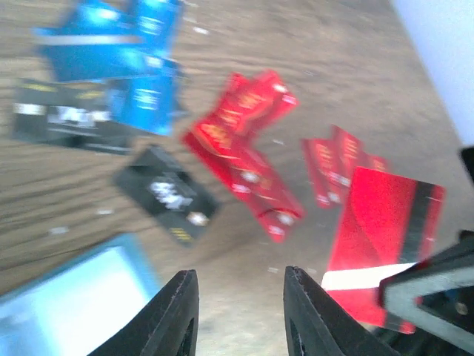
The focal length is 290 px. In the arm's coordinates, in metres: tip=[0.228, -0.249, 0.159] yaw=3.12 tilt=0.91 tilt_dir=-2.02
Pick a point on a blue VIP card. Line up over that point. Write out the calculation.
Blue VIP card: pixel (67, 313)
Going straight down, the gripper lands at: (150, 290)
Error right in the image ≈ -0.054 m
Error up in the image ≈ -0.014 m
Image right, in the arm's axes = (cos(yaw), sin(yaw)) = (cos(3.12), sin(3.12)) = (-1.000, 0.022)
Image up, in the arm's axes = (-sin(yaw), cos(yaw)) = (-0.022, -1.000)
Move = error right × image right + error up × image up = -0.054 × (-1.000, 0.022) + (-0.014) × (-0.022, -1.000) = (0.054, 0.013) m
New position = tip + move = (0.228, -0.249) + (0.054, 0.013) = (0.282, -0.236) m
Distance to move = √(0.054² + 0.013²) = 0.056 m
Lined up before moving (within 0.02 m)? 0.056 ≥ 0.02, so no
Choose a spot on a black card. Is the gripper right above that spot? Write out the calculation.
Black card: pixel (155, 181)
Going straight down, the gripper lands at: (150, 290)
Error right in the image ≈ -0.004 m
Error up in the image ≈ 0.087 m
Image right, in the arm's axes = (cos(yaw), sin(yaw)) = (cos(3.12), sin(3.12)) = (-1.000, 0.022)
Image up, in the arm's axes = (-sin(yaw), cos(yaw)) = (-0.022, -1.000)
Move = error right × image right + error up × image up = -0.004 × (-1.000, 0.022) + 0.087 × (-0.022, -1.000) = (0.002, -0.087) m
New position = tip + move = (0.228, -0.249) + (0.002, -0.087) = (0.230, -0.336) m
Distance to move = √(0.002² + (-0.087)²) = 0.087 m
Lined up (within 0.02 m)? 0.087 ≥ 0.02, so no
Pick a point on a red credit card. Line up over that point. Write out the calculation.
Red credit card: pixel (392, 211)
Going straight down, the gripper lands at: (150, 290)
Error right in the image ≈ 0.121 m
Error up in the image ≈ 0.046 m
Image right, in the arm's axes = (cos(yaw), sin(yaw)) = (cos(3.12), sin(3.12)) = (-1.000, 0.022)
Image up, in the arm's axes = (-sin(yaw), cos(yaw)) = (-0.022, -1.000)
Move = error right × image right + error up × image up = 0.121 × (-1.000, 0.022) + 0.046 × (-0.022, -1.000) = (-0.122, -0.043) m
New position = tip + move = (0.228, -0.249) + (-0.122, -0.043) = (0.106, -0.292) m
Distance to move = √((-0.122)² + (-0.043)²) = 0.129 m
Lined up before moving (within 0.02 m)? 0.129 ≥ 0.02, so no
